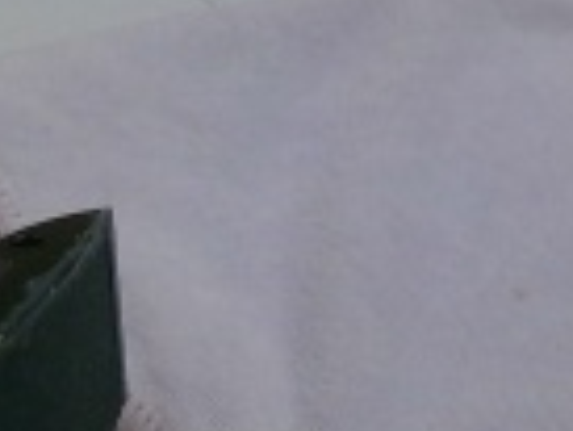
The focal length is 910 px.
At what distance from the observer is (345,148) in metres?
0.243

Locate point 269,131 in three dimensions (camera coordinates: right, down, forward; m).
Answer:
(-0.004, -0.022, 0.237)

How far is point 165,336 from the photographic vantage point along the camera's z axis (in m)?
0.175

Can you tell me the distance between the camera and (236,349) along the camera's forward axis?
7.15 inches

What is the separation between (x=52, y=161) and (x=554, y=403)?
120mm

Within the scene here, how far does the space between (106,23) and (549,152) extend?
0.462ft

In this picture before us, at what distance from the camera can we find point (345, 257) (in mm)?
217

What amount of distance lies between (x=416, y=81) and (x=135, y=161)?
100 mm

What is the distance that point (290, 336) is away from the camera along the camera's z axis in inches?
7.59

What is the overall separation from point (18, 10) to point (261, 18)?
78 mm

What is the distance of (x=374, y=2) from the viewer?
286mm

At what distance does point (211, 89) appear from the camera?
23.5 centimetres

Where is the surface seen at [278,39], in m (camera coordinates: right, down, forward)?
(-0.002, -0.049, 0.257)

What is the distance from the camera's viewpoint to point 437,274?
21.9cm

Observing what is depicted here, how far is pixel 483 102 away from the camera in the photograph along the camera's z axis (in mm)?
277

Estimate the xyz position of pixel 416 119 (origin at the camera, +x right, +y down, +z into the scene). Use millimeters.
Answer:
(38, -28, 262)
